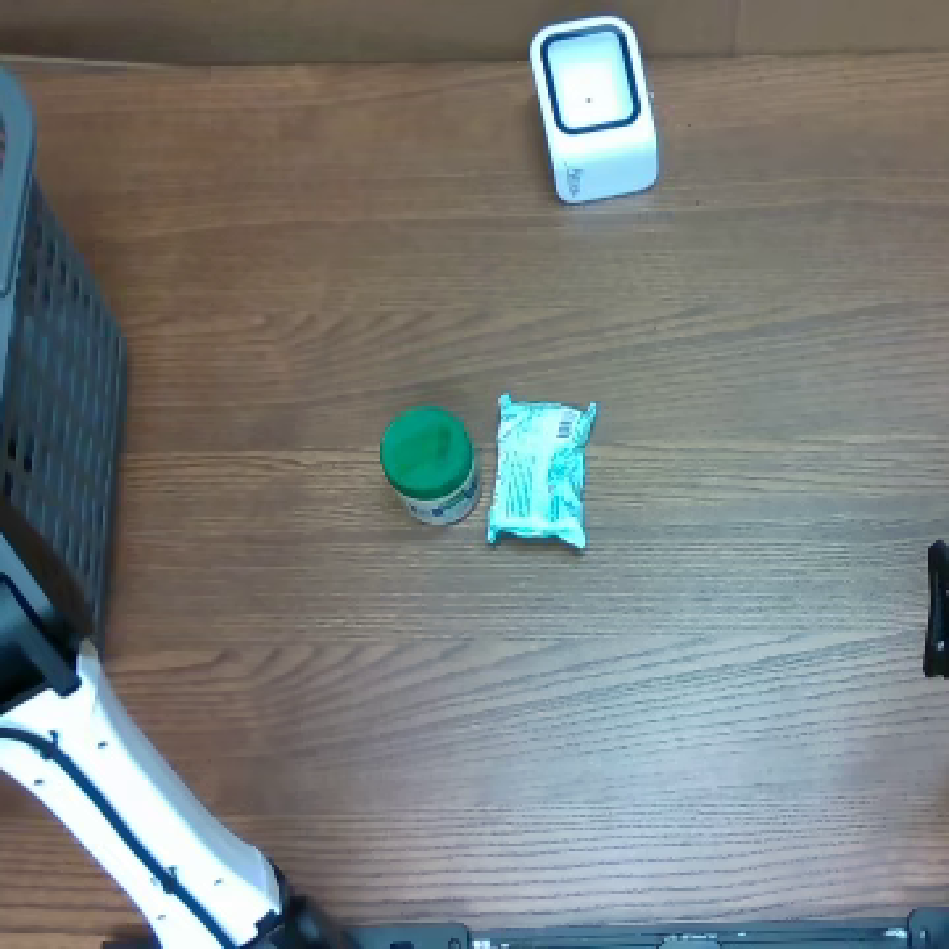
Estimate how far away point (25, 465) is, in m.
0.854
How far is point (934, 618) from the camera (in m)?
0.733
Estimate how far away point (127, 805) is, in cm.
61.2
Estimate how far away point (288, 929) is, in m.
0.669
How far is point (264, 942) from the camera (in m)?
0.666
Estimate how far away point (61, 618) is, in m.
0.561
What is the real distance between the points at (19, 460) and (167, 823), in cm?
35.6
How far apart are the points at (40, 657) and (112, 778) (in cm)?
8.0
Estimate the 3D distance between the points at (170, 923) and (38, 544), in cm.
22.0
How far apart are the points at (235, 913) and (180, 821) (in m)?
0.065
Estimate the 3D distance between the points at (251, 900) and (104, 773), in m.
0.117
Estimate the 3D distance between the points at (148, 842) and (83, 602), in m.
0.131
